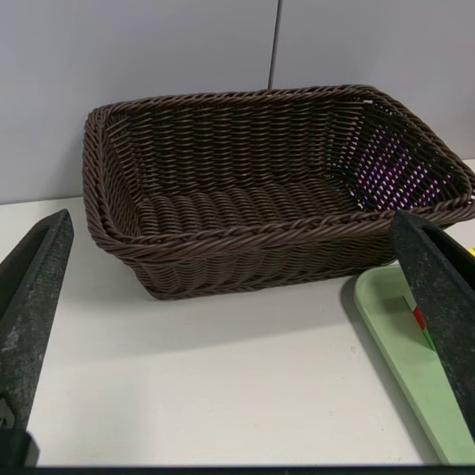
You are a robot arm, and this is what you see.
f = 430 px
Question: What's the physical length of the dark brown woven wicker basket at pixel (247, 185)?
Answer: Looks like 11.7 in.

